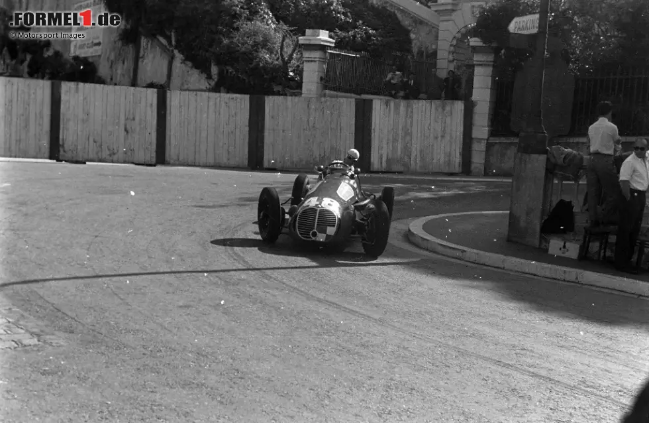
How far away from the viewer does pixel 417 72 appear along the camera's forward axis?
27891 mm

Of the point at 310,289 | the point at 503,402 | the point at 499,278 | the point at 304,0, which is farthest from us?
the point at 304,0

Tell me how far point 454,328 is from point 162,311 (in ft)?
8.01

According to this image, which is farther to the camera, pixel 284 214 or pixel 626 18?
pixel 626 18

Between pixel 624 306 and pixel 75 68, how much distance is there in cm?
2790

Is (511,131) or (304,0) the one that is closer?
(511,131)

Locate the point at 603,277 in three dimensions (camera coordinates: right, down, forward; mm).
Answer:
(3116, 736, 9570)

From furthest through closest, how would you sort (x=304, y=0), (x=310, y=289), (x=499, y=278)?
(x=304, y=0) → (x=499, y=278) → (x=310, y=289)

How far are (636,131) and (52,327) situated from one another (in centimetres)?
1669

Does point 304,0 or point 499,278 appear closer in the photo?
point 499,278

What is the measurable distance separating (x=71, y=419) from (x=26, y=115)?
62.7ft

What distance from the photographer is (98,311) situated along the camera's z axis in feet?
23.1

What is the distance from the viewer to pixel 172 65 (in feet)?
97.6

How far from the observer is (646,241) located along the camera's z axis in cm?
1009

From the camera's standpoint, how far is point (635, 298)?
9055 mm

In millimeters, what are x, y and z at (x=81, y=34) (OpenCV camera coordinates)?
(-9591, -6955, 33781)

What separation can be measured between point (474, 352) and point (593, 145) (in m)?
5.57

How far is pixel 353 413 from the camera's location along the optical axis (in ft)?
16.4

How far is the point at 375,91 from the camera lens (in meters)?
25.3

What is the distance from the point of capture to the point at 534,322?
757 cm

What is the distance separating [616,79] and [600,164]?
32.6 ft

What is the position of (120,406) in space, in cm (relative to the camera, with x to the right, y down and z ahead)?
(-117, 112, 492)

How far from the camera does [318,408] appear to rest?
5043 millimetres
